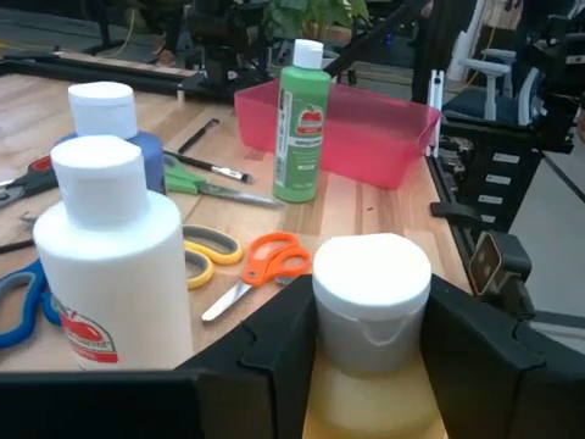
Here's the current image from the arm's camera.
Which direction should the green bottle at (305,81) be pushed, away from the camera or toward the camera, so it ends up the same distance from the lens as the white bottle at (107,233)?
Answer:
Toward the camera
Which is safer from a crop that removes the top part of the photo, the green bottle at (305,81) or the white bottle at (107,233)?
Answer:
The white bottle
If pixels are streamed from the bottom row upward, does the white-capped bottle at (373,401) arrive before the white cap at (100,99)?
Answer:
Yes
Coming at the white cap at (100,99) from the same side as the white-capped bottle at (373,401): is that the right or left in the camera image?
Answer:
Right
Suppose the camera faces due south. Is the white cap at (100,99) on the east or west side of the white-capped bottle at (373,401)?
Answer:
East
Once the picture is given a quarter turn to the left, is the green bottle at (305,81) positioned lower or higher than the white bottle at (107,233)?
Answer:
Higher
